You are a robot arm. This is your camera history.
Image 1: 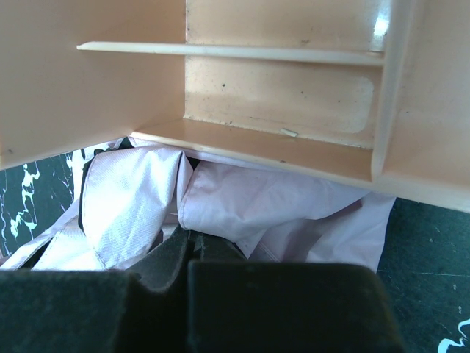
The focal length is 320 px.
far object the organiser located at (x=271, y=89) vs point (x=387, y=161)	organiser located at (x=271, y=89)
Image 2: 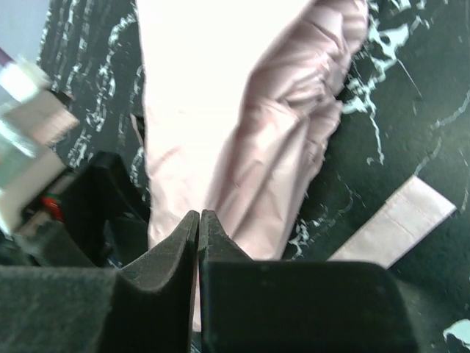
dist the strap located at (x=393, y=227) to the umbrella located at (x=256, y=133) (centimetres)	11.8
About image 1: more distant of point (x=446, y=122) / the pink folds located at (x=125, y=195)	pink folds located at (x=125, y=195)
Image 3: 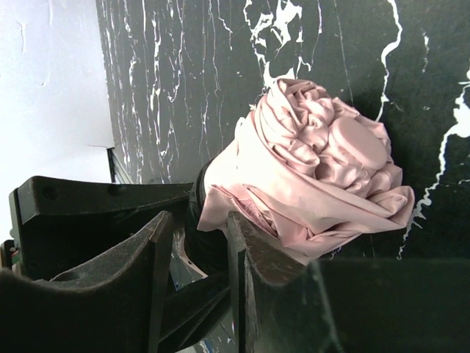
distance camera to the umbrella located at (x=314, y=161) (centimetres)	10.7
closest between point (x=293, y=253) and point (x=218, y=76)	point (x=293, y=253)
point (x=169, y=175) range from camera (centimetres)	38.6
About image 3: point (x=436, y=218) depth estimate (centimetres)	11.3
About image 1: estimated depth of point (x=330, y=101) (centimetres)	10.7
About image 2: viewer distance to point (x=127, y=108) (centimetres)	40.8
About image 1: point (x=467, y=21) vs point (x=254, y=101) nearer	point (x=467, y=21)
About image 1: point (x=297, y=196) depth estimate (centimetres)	11.0
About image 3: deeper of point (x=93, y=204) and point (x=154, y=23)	point (x=154, y=23)
